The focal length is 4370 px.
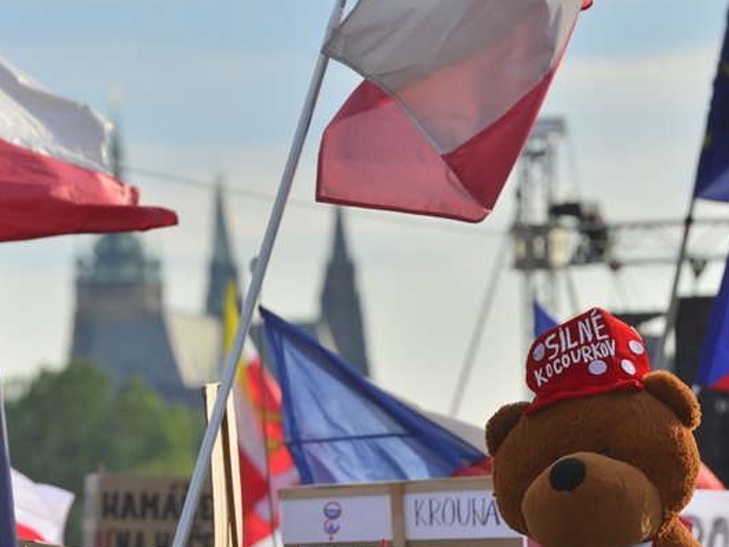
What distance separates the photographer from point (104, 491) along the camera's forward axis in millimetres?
26901

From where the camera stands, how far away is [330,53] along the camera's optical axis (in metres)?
13.0

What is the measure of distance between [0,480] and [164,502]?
15.9 m

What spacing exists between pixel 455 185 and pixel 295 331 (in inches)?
345

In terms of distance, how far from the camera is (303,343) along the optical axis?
884 inches

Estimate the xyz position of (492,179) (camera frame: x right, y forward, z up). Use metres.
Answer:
(0.40, 13.55, 0.29)

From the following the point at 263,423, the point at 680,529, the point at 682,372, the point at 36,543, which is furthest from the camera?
the point at 682,372

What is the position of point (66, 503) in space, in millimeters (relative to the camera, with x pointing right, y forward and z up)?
(-1746, 25685, -1350)

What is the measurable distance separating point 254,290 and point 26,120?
11.3ft

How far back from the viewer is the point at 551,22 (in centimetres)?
1354

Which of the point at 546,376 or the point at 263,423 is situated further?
the point at 263,423

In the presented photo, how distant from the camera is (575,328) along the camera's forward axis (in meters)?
12.8

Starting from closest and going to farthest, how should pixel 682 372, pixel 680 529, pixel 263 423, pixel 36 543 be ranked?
pixel 680 529
pixel 36 543
pixel 263 423
pixel 682 372

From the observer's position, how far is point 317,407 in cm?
2250

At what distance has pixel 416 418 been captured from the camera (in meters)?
22.0

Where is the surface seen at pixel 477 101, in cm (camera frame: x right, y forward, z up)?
(35, 1334, 53)

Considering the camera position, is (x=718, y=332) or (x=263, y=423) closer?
(x=718, y=332)

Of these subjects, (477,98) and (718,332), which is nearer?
(477,98)

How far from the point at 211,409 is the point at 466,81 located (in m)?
1.27

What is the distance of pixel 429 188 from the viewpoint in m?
13.9

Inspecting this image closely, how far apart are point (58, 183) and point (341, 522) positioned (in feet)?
10.6

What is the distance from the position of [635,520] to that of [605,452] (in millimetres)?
430

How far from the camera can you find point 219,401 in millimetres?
12337
